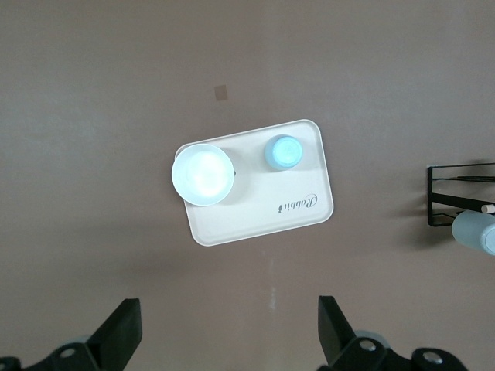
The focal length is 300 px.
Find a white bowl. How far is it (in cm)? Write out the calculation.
Pixel: (202, 174)
Opposite edges: (172, 175), (234, 175)
Span in the image = 234 - 172 = 62 px
Actual span ≈ 11.9 cm
Distance from the camera = focal length * actual span / span in the image = 300 * 11.9 / 62 = 57.6 cm
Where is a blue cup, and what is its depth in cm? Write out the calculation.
Pixel: (283, 152)
Opposite edges: (283, 135), (283, 169)
Span in the image = 169 - 135 = 34 px
Actual span ≈ 6.1 cm
Distance from the camera = focal length * actual span / span in the image = 300 * 6.1 / 34 = 53.8 cm
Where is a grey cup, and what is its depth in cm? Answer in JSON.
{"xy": [475, 232], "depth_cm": 50.4}
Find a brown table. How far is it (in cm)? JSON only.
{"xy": [116, 93], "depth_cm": 60.9}
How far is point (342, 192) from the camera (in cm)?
63.9
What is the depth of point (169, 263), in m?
0.647
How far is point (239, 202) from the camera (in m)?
0.635
